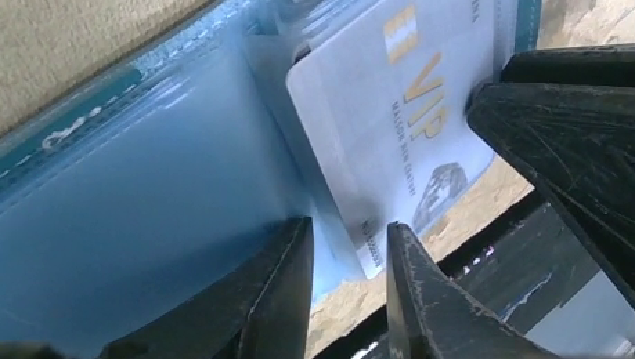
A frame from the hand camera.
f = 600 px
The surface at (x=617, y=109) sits 0.117 m from the camera.
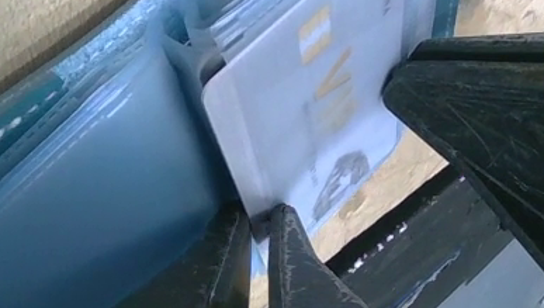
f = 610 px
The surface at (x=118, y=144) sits 0.111 m from the camera.
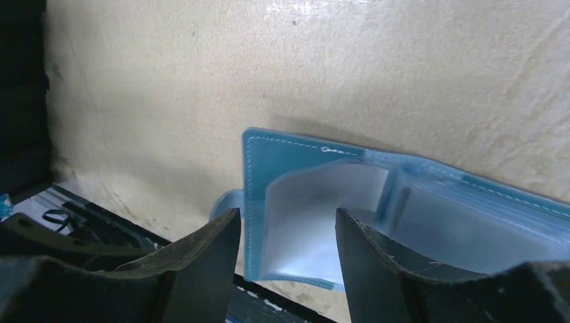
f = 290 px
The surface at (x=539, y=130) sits 0.102 m from the camera.
